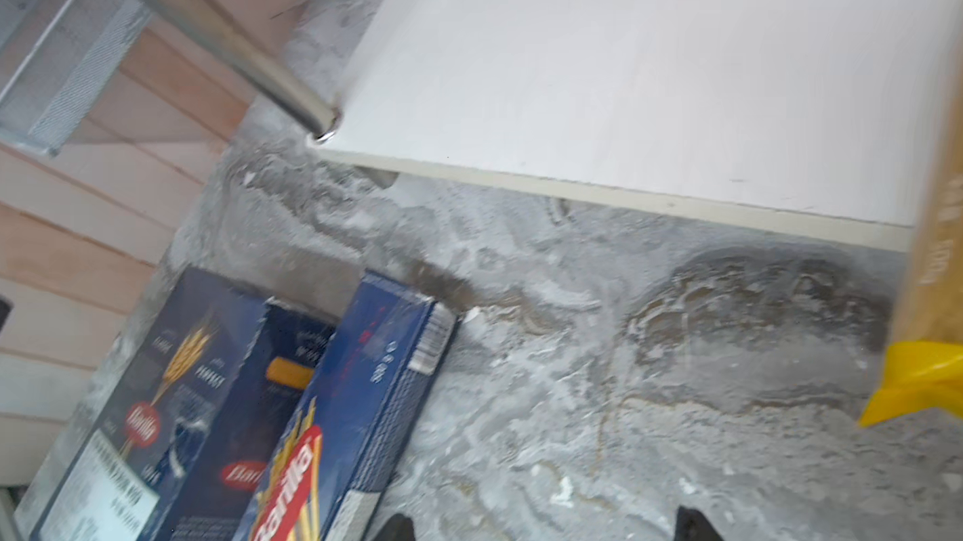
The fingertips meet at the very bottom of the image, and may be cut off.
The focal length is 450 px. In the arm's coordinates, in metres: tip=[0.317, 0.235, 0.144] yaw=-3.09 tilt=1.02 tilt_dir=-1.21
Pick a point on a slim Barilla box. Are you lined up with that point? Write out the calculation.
Slim Barilla box: pixel (137, 525)
Where the gripper would land if it went straight down: (682, 539)
Error right in the picture ≈ -0.282 m
Error up in the picture ≈ 0.005 m
Picture right, in the arm's axes = (cos(yaw), sin(yaw)) = (cos(-3.09), sin(-3.09)) = (-0.999, -0.052)
Picture up, in the arm's axes = (-sin(yaw), cos(yaw)) = (0.052, -0.999)
Move = error right * picture right + error up * picture up = -0.282 * (-0.999, -0.052) + 0.005 * (0.052, -0.999) = (0.282, 0.010) m
Goal = tip + move = (0.317, 0.235) + (0.282, 0.010) = (0.599, 0.245) m
Distance to move = sqrt(0.282^2 + 0.010^2) = 0.282 m
Lined up (within 0.02 m)? 0.282 >= 0.02, so no
